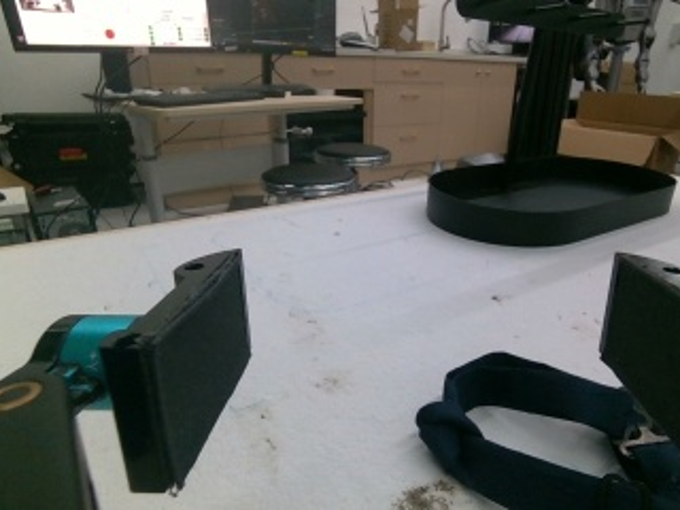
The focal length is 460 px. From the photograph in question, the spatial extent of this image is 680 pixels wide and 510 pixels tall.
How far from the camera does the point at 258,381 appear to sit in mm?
213

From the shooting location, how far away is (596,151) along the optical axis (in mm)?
1956

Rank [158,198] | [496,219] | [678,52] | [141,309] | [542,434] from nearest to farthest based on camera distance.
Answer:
[542,434]
[141,309]
[496,219]
[158,198]
[678,52]

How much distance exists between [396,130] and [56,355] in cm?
301.5

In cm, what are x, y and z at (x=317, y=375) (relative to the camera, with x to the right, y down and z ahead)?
(-1.0, 5.6, 21.6)

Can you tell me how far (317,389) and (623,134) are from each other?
2.119 m

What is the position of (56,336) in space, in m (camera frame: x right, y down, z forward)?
(-0.046, 0.013, 0.079)

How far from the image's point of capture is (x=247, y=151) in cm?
200.9

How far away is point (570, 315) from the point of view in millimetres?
260

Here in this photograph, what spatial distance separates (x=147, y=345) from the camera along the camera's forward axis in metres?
0.066

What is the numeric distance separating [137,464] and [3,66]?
10.517 feet

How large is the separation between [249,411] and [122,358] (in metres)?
0.139

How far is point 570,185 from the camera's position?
542mm

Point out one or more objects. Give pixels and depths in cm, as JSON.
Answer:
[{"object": "tray", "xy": [551, 198], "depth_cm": 49.7}]

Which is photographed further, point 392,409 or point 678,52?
point 678,52

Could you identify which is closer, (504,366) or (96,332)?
(96,332)

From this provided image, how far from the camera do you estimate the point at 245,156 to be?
200.9 centimetres

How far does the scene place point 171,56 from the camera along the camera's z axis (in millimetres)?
2261
